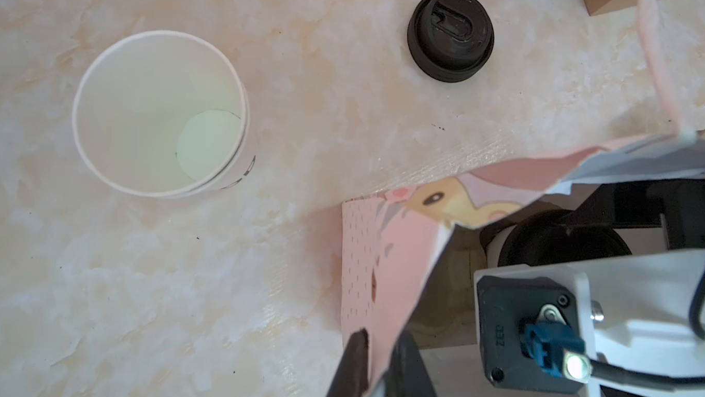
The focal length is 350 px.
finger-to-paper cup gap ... 248 millimeters
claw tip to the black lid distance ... 301 millimeters
